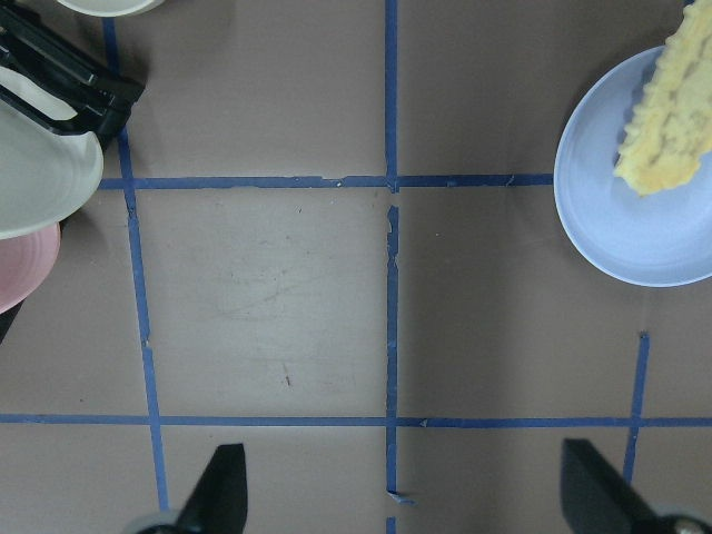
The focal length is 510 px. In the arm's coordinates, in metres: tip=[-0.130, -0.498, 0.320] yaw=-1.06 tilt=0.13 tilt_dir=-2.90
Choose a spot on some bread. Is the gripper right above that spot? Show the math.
Bread: pixel (674, 105)
Spot straight below the gripper: (384, 249)
Gap right in the image ≈ 0.236 m
Gap up in the image ≈ 0.127 m
Image right, in the arm's axes = (cos(yaw), sin(yaw)) = (cos(-1.06), sin(-1.06)) = (0.489, -0.872)
Image up, in the arm's axes = (-sin(yaw), cos(yaw)) = (0.872, 0.489)
Move = gap right · image right + gap up · image up = 0.236 · (0.489, -0.872) + 0.127 · (0.872, 0.489) = (0.226, -0.144) m
New position = tip + move = (-0.130, -0.498) + (0.226, -0.144) = (0.096, -0.642) m
Length of the move = √(0.226² + (-0.144)²) = 0.268 m
Lined up (within 0.02 m)? 0.268 ≥ 0.02, so no
